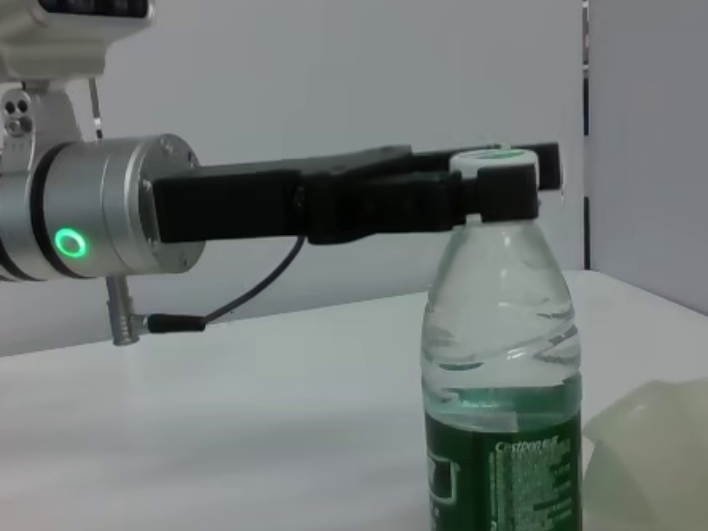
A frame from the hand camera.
the depth at the spot at pixel (x=640, y=430)? Roughly is fine. Say it as you would aloud. Forty-one centimetres
Work out how far the spot at pixel (x=91, y=387) is from the camera's viewpoint. Roughly is fine. Say it as you would aloud. Sixty-five centimetres
How far into the scene is the spot at pixel (x=213, y=61), counting from the camera? Roughly is fine. Say it as you would aloud. Seventy-four centimetres
So how far away from us is the spot at pixel (x=107, y=463) in this picture? Roughly is fine. Say it as you would aloud. Fifty-three centimetres
How far apart, point to point, are the spot at pixel (x=500, y=221) and the spot at pixel (x=70, y=522)? Roughly is fine. Say it as you would aloud. Twenty-seven centimetres
How much distance separates the camera from the spot at pixel (x=70, y=522)? Roughly is fine. Say it as you would aloud. Forty-seven centimetres
Distance of the spot at pixel (x=471, y=10) relative to the spot at pixel (x=213, y=61)? Roughly is fine. Say it as you would aloud. Twenty-one centimetres
